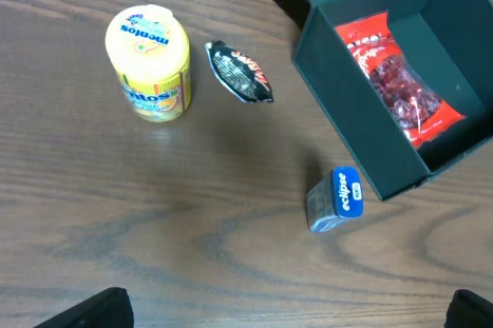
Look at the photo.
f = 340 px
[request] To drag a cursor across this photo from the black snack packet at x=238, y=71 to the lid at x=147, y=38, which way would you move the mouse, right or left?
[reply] Left.
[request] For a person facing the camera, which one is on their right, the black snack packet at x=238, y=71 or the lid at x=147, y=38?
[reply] The lid.
